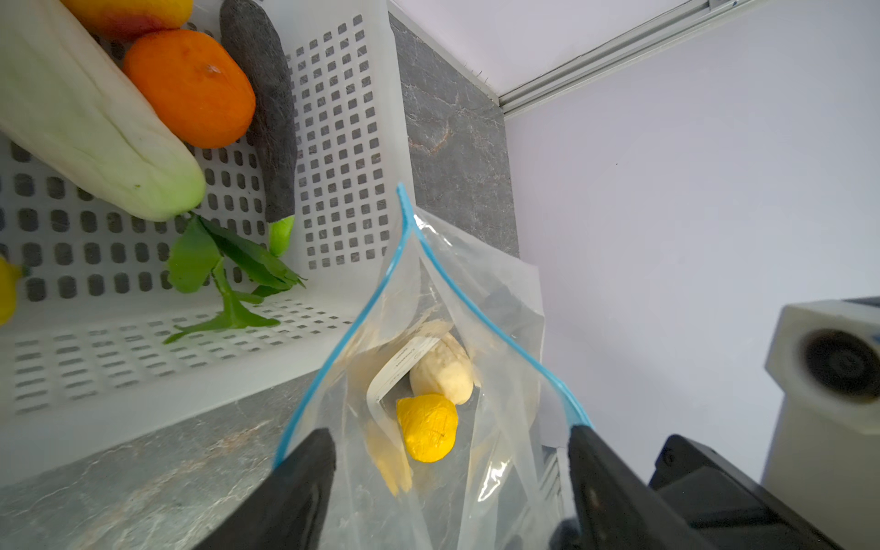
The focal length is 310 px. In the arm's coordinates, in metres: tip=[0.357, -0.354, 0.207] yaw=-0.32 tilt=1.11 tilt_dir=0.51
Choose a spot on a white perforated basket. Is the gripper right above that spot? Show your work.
White perforated basket: pixel (96, 384)
Where the gripper would land: (210, 402)
Offset right in the image ~ -0.063 m
Offset up in the image ~ 0.017 m
Image right, in the arm's axes = (cos(yaw), sin(yaw)) = (cos(-0.32), sin(-0.32)) = (0.949, -0.315)
Image up, in the arm's axes = (-sin(yaw), cos(yaw)) = (0.315, 0.949)
Move = offset right * image right + offset up * image up = -0.063 * (0.949, -0.315) + 0.017 * (0.315, 0.949) = (-0.054, 0.036) m
Target = tip + move = (0.357, -0.354) + (-0.054, 0.036) = (0.303, -0.318) m
Length of the move = sqrt((-0.054)**2 + 0.036**2) = 0.065 m
Lined up (within 0.02 m)? 0.065 >= 0.02, so no
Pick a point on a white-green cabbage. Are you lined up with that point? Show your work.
White-green cabbage: pixel (78, 115)
Where the gripper would land: (210, 402)
Offset right in the image ~ -0.085 m
Offset up in the image ~ 0.122 m
Image right, in the arm's axes = (cos(yaw), sin(yaw)) = (cos(-0.32), sin(-0.32)) = (0.949, -0.315)
Image up, in the arm's axes = (-sin(yaw), cos(yaw)) = (0.315, 0.949)
Move = offset right * image right + offset up * image up = -0.085 * (0.949, -0.315) + 0.122 * (0.315, 0.949) = (-0.042, 0.143) m
Target = tip + move = (0.357, -0.354) + (-0.042, 0.143) = (0.315, -0.211) m
Length of the move = sqrt((-0.042)**2 + 0.143**2) = 0.149 m
Lined up (within 0.02 m)? 0.149 >= 0.02, so no
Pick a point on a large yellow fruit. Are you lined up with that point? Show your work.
Large yellow fruit: pixel (426, 413)
Where the gripper would land: (210, 402)
Offset right in the image ~ 0.148 m
Offset up in the image ~ -0.020 m
Image right, in the arm's axes = (cos(yaw), sin(yaw)) = (cos(-0.32), sin(-0.32)) = (0.949, -0.315)
Image up, in the arm's axes = (-sin(yaw), cos(yaw)) = (0.315, 0.949)
Move = offset right * image right + offset up * image up = 0.148 * (0.949, -0.315) + (-0.020) * (0.315, 0.949) = (0.134, -0.066) m
Target = tip + move = (0.357, -0.354) + (0.134, -0.066) = (0.491, -0.420) m
Length of the move = sqrt(0.134**2 + (-0.066)**2) = 0.149 m
Lined up (within 0.02 m)? 0.149 >= 0.02, so no
